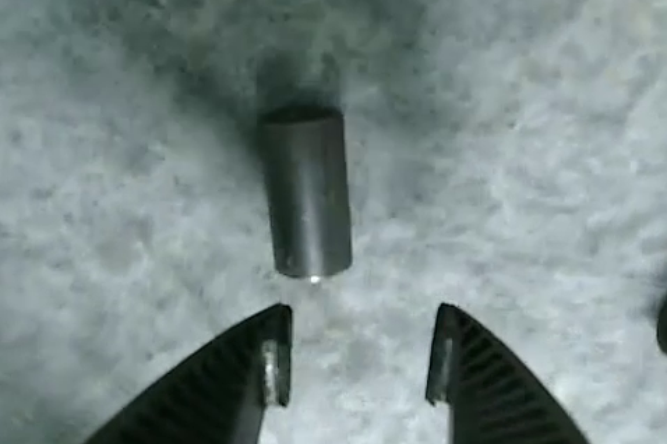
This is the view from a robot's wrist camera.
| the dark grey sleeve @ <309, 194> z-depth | 13cm. |
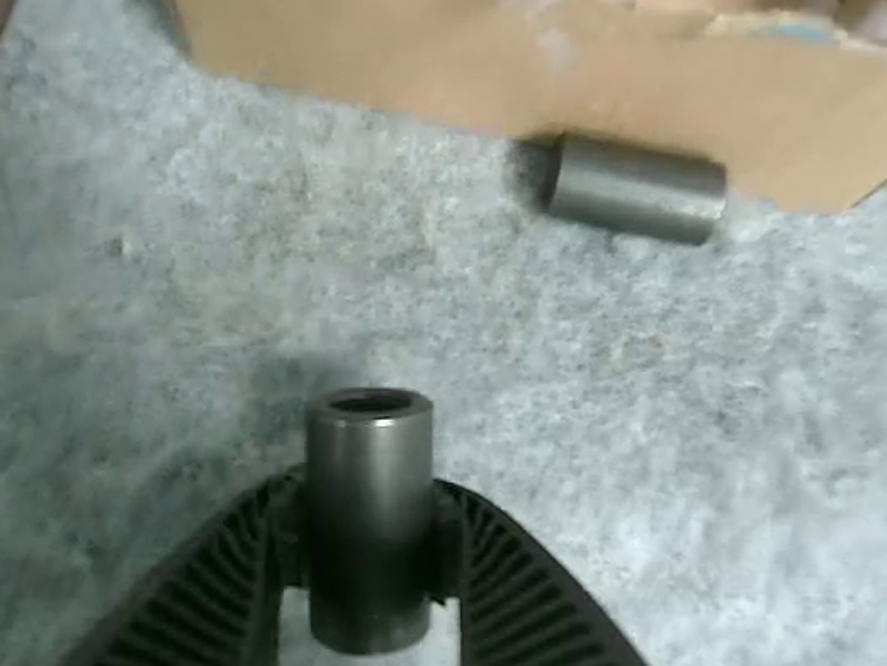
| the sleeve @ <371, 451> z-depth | 11cm. |
